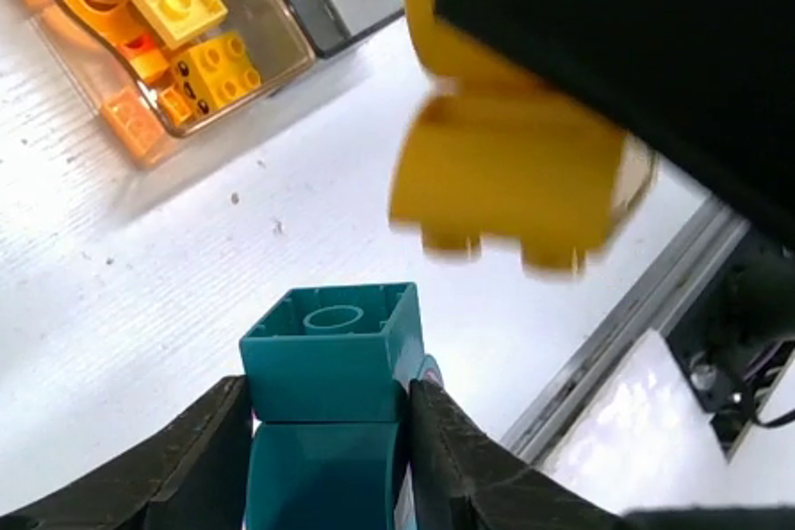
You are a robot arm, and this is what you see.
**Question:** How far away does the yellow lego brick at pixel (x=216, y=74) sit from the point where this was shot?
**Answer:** About 323 millimetres from the camera.

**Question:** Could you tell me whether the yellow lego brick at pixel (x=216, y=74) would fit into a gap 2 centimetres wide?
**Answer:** no

